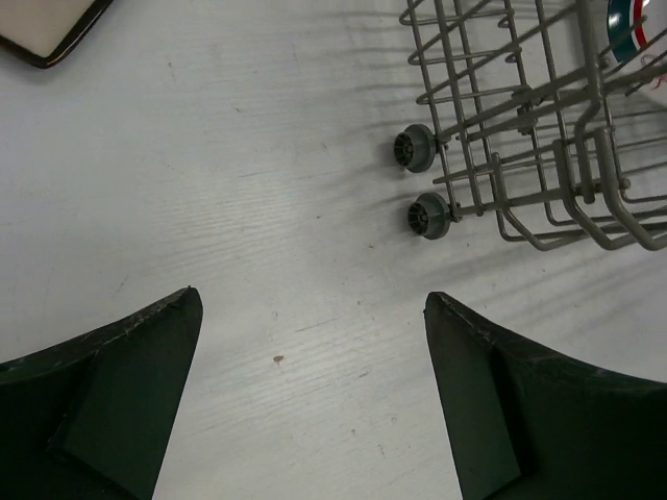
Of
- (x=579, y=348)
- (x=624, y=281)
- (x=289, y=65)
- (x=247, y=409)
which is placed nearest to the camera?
(x=247, y=409)

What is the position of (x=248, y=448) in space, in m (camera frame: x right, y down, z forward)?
(-0.050, 0.126, 0.264)

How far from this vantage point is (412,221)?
0.32m

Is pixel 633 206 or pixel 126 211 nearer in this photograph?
pixel 126 211

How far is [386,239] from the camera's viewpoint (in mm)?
315

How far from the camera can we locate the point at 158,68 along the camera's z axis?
0.836 feet

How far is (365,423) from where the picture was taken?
0.30 meters

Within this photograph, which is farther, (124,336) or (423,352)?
(423,352)

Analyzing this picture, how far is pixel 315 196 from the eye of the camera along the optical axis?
293 mm

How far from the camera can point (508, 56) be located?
0.35 meters

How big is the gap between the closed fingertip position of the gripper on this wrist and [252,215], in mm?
139

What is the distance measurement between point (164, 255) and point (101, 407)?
6.87 inches

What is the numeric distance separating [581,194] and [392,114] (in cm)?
16.8

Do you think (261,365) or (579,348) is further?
(579,348)

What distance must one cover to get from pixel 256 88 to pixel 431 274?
19.4cm

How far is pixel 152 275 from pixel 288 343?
0.10 m

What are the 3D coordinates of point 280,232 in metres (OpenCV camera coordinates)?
(-0.031, -0.015, 0.281)

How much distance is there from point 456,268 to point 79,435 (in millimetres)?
308

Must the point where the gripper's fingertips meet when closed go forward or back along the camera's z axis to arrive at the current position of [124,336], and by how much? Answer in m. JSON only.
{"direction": "back", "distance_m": 0.053}

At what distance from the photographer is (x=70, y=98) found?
0.769 ft

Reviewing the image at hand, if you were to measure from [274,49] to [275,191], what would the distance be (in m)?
0.10

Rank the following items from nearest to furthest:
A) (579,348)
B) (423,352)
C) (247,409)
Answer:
(247,409), (423,352), (579,348)

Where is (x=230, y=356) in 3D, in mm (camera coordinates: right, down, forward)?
(-61, 66, 263)

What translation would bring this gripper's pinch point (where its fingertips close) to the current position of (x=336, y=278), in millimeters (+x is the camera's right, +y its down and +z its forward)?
(13, 1, 147)

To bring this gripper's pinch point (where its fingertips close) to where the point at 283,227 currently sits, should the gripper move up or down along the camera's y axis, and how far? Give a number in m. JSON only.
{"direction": "up", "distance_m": 0.035}

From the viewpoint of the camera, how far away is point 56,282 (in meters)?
0.23

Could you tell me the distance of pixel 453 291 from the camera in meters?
0.34
